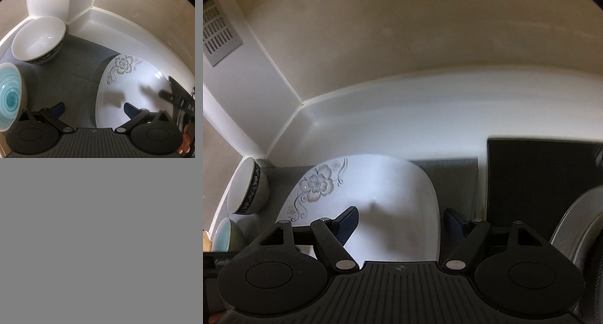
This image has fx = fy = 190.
### Say whether the dark rectangular mat at 538,184 is located less than 36 cm from the camera that shot this.
Yes

### How far away does the spot at 345,24 sit from the point where this was shot?
The spot at 345,24 has a depth from the camera of 22.9 cm.

### How far is the spot at 344,136 from me, looking through this camera?
The camera is separated from the spot at 344,136 by 29.5 cm.

### Find the depth of the spot at 373,159.
Along the camera's viewing axis, the spot at 373,159 is 18.0 cm out.

### Tell me how far into the scene the spot at 348,94 sits, measured from the camera.
Measured from the camera, the spot at 348,94 is 32.8 cm away.

### What's the z-distance of the spot at 425,77 from the camera?
The distance from the camera to the spot at 425,77 comes out to 27.5 cm.

### Distance from the spot at 345,24 to the dark rectangular mat at 538,184?
As the crow flies, the dark rectangular mat at 538,184 to the spot at 345,24 is 35.1 cm.

